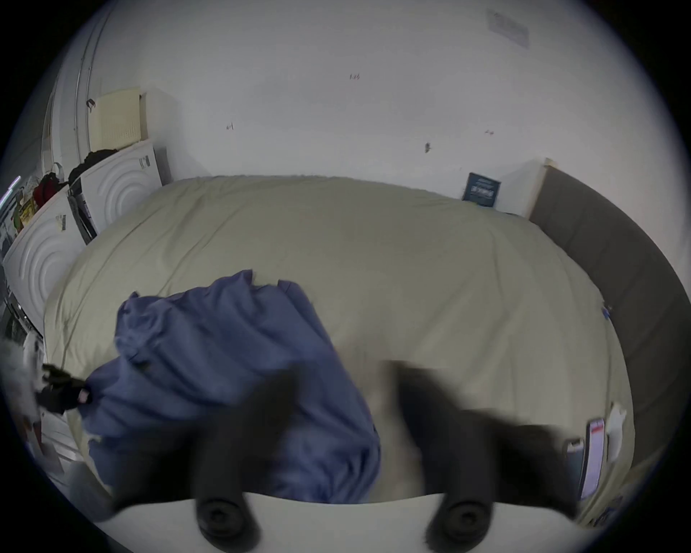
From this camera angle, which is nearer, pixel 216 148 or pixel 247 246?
pixel 247 246

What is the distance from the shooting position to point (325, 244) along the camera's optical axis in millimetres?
406

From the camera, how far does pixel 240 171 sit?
928 mm

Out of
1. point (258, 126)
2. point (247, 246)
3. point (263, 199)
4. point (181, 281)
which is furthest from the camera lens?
point (258, 126)

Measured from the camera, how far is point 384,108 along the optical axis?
0.66 meters

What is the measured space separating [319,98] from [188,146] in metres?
0.88

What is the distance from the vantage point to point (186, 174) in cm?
96.8

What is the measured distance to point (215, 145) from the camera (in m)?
0.84

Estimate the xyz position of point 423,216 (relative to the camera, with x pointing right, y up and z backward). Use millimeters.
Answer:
(224, 171, -542)

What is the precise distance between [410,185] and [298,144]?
557mm

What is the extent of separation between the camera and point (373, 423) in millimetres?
174

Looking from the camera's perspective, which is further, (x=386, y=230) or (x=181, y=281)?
(x=386, y=230)

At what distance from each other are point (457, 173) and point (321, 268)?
2.726ft

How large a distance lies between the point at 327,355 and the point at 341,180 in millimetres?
725

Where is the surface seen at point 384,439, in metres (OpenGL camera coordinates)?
(0.041, -0.168, -0.165)

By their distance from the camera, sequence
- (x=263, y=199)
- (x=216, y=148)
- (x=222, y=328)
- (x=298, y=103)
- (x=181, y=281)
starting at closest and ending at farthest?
(x=222, y=328) → (x=181, y=281) → (x=263, y=199) → (x=298, y=103) → (x=216, y=148)

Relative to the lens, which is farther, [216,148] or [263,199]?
[216,148]

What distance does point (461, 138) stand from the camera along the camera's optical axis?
2.162 feet

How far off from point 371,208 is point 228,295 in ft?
1.44

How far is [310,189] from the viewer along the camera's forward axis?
26.12 inches

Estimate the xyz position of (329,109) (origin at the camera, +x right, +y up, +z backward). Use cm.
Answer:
(-7.0, 72.0, -69.0)

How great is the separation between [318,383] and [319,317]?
0.331ft

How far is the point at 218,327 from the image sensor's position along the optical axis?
0.23 m
